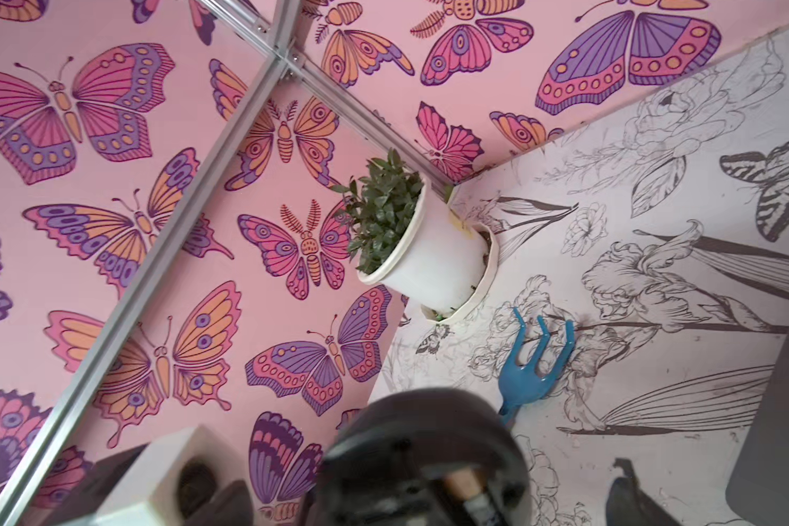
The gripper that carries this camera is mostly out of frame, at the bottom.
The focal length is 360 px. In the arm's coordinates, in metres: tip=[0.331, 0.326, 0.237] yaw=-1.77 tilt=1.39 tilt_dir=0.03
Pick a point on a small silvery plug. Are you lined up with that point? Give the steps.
Small silvery plug: at (480, 506)
Where the gripper would land if it went straight down: (428, 501)
Offset right in the picture ≈ 0.007 m
Offset up in the picture ≈ 0.000 m
Picture right, in the arm's axes = (cos(yaw), sin(yaw)) = (cos(-1.77), sin(-1.77)) = (-0.198, -0.980)
Picture up, in the arm's axes = (-sin(yaw), cos(yaw)) = (0.980, -0.198)
Move = offset right · picture right + offset up · picture up = 0.007 · (-0.198, -0.980) + 0.000 · (0.980, -0.198) = (-0.001, -0.007) m
Goal = tip + move = (0.331, 0.326) + (-0.001, -0.007) = (0.330, 0.319) m
Distance to move = √((-0.001)² + (-0.007)²) = 0.007 m
Lined up (within 0.02 m)? 0.007 < 0.02, so yes
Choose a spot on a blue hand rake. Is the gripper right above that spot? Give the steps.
Blue hand rake: at (533, 361)
Where the gripper would land if it went straight down: (428, 501)
Offset right in the picture ≈ -0.087 m (measured in the arm's xy plane; from this camera angle, the point appears right of the landing spot)
Offset up in the picture ≈ 0.201 m
Picture right, in the arm's axes = (cos(yaw), sin(yaw)) = (cos(-1.77), sin(-1.77)) = (-0.198, -0.980)
Picture up, in the arm's axes = (-sin(yaw), cos(yaw)) = (0.980, -0.198)
Move = offset right · picture right + offset up · picture up = -0.087 · (-0.198, -0.980) + 0.201 · (0.980, -0.198) = (0.214, 0.045) m
Goal = tip + move = (0.331, 0.326) + (0.214, 0.045) = (0.545, 0.371) m
Distance to move = √(0.214² + 0.045²) = 0.219 m
Lined up (within 0.02 m)? 0.219 ≥ 0.02, so no
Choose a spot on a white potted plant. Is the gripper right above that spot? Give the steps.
White potted plant: at (412, 243)
Where the gripper would land if it went straight down: (428, 501)
Offset right in the picture ≈ -0.137 m
Offset up in the picture ≈ 0.338 m
Picture right, in the arm's axes = (cos(yaw), sin(yaw)) = (cos(-1.77), sin(-1.77)) = (-0.198, -0.980)
Picture up, in the arm's axes = (-sin(yaw), cos(yaw)) = (0.980, -0.198)
Move = offset right · picture right + offset up · picture up = -0.137 · (-0.198, -0.980) + 0.338 · (0.980, -0.198) = (0.358, 0.067) m
Goal = tip + move = (0.331, 0.326) + (0.358, 0.067) = (0.689, 0.393) m
Distance to move = √(0.358² + 0.067²) = 0.364 m
Lined up (within 0.02 m)? 0.364 ≥ 0.02, so no
